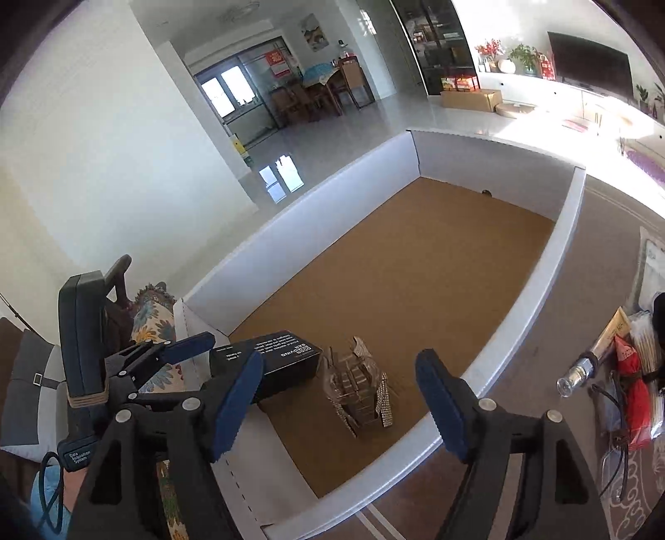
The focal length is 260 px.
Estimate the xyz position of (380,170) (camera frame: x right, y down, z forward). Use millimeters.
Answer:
(70, -184, 380)

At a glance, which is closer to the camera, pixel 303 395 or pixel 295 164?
pixel 303 395

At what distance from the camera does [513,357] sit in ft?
0.62

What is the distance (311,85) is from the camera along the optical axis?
10.332ft

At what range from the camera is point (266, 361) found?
8.46 inches

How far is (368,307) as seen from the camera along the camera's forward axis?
294 millimetres

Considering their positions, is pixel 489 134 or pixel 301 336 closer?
pixel 301 336

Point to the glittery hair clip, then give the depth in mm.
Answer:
(359, 388), 229 mm

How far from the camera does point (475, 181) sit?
1.141 feet

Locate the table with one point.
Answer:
(560, 353)

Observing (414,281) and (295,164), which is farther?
(295,164)

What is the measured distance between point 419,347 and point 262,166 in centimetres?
331.8

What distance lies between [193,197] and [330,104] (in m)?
3.11

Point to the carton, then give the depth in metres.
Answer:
(270, 366), 0.210 metres

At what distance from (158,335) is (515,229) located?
97.8 centimetres

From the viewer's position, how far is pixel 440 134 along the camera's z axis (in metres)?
0.33

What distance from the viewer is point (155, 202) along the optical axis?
4.681ft

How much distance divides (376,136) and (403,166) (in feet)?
7.33

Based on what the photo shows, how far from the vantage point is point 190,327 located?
266 mm

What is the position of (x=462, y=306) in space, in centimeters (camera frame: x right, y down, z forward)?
(13.4, 2.3, 24.7)
